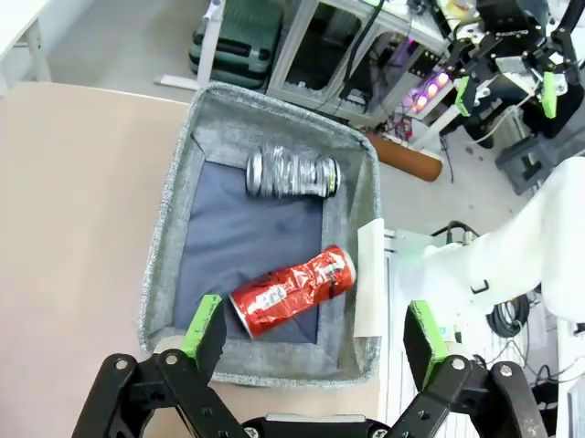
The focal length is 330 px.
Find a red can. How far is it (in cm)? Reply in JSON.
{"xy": [292, 290], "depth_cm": 32.6}
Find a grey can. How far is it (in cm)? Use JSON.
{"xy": [292, 174], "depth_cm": 41.7}
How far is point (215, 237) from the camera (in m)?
0.371
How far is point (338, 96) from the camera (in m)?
1.533
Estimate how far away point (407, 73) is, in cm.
135.5
